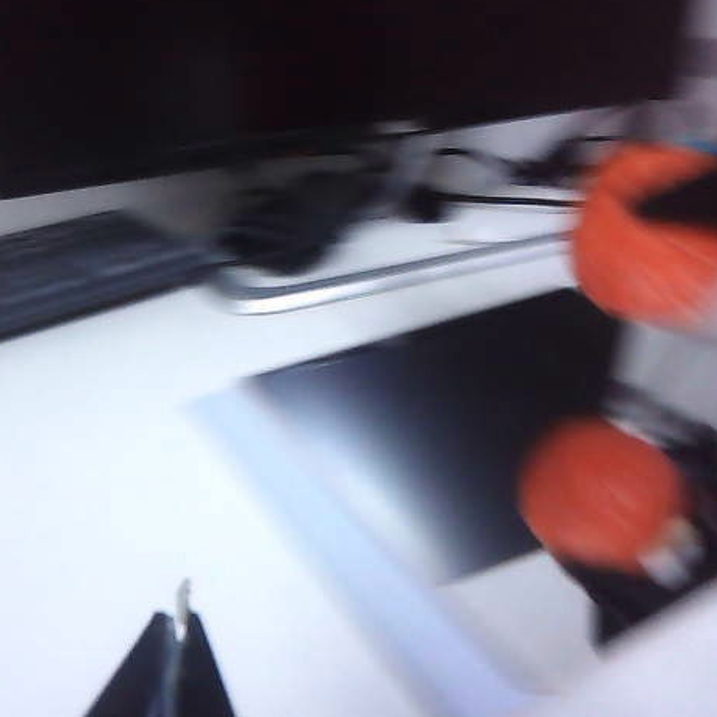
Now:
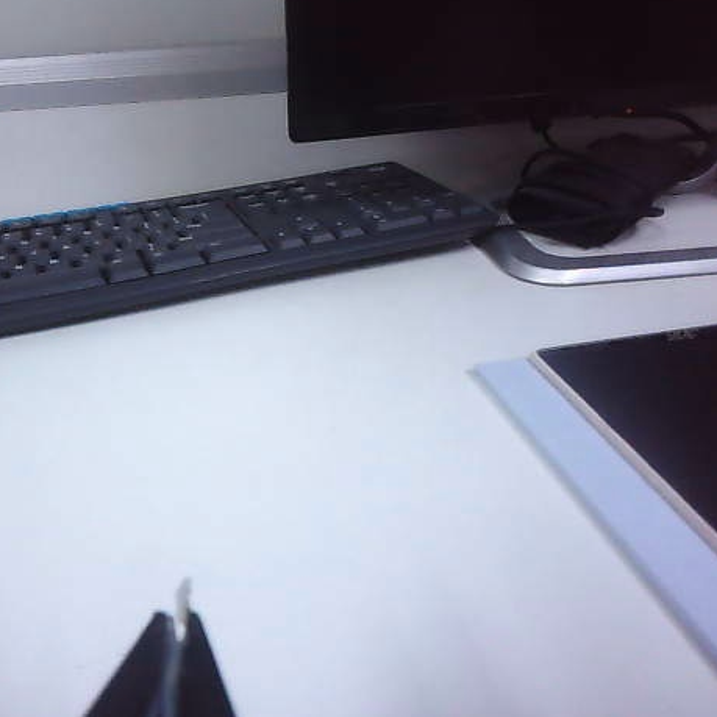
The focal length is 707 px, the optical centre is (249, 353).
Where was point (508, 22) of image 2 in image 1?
[182, 82]
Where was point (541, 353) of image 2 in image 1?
[242, 381]
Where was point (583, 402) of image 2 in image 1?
[273, 421]
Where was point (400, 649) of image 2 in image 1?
[87, 695]
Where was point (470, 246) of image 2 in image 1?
[184, 286]
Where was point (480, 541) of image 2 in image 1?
[173, 571]
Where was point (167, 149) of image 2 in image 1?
out of view
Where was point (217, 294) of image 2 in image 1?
out of view
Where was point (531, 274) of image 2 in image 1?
[238, 306]
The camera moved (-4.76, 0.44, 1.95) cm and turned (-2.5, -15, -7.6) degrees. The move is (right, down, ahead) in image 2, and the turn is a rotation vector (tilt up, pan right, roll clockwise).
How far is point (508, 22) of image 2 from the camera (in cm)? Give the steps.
Match in image 1: (182, 82)
Lens distortion: small
Corrected for the turn = (182, 82) rotated by (2.5, 15, 7.6) degrees = (409, 47)
Shift in x = 409 - 508 = -99 px
Pixels from centre = 409 - 249 = 160 px
Depth = (focal length * move right - pixels from centre * move ahead) / shift = (707 * (-4.76) - 160 * 1.95) / (-99) = (-3365.32 - 312) / (-99) = -3677.32 / (-99) = 37.1 cm
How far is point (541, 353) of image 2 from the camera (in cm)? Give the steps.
Match in image 1: (242, 381)
Lens distortion: small
Corrected for the turn = (242, 381) rotated by (2.5, 15, 7.6) degrees = (429, 362)
Shift in x = 429 - 541 = -112 px
Pixels from centre = 429 - 249 = 180 px
Depth = (focal length * move right - pixels from centre * move ahead) / shift = (707 * (-4.76) - 180 * 1.95) / (-112) = (-3365.32 - 351) / (-112) = -3716.32 / (-112) = 33.2 cm
